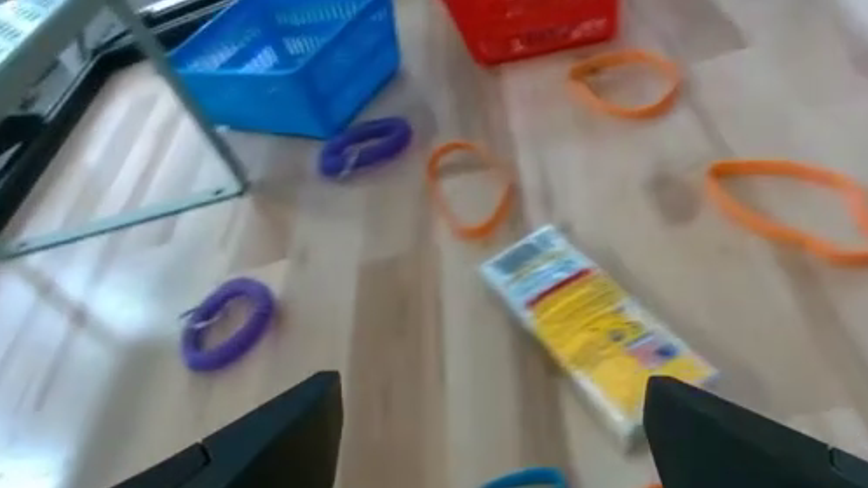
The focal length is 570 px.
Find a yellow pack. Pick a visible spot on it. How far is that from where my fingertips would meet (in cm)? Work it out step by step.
Where the fingertips would meet: at (494, 411), depth ≈ 11.0 cm
Yellow pack: at (596, 333), depth ≈ 20.3 cm
Forward = object depth − fingertip depth = 20.3 − 11.0 = 9.3 cm
Right of the fingertips ≈ 4.5 cm
Down from the fingertips ≈ -1.1 cm
Distance = √(forward² + right² + down²) = √(9.3² + 4.5² + (-1.1)²) = 10.4 cm
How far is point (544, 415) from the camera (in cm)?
20.5
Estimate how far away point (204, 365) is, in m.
0.28
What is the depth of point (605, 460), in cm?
18.8
